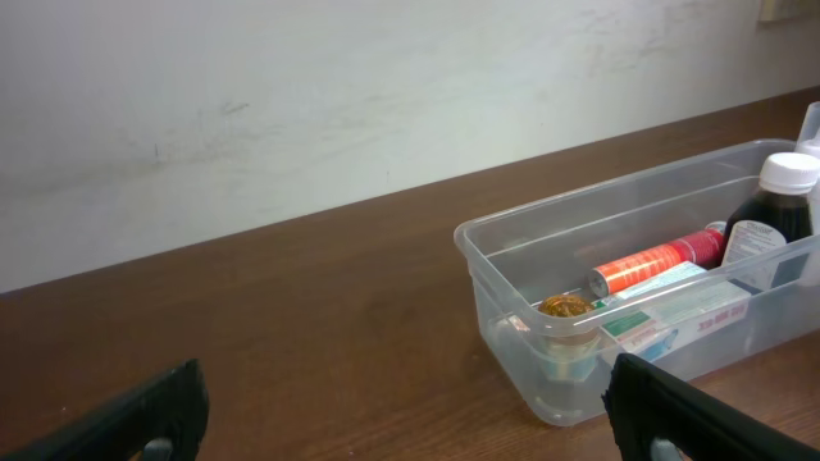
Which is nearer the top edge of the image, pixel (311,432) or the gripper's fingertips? the gripper's fingertips
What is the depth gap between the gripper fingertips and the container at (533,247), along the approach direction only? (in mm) 244 millimetres
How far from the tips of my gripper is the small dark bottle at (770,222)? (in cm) 34.8 centimetres
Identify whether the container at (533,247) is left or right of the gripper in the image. right
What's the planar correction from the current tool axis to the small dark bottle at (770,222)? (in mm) right: 271 millimetres / down: 57 millimetres
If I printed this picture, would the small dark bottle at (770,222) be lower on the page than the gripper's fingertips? no
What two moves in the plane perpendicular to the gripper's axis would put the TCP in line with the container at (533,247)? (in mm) right: 105 millimetres / down: 97 millimetres
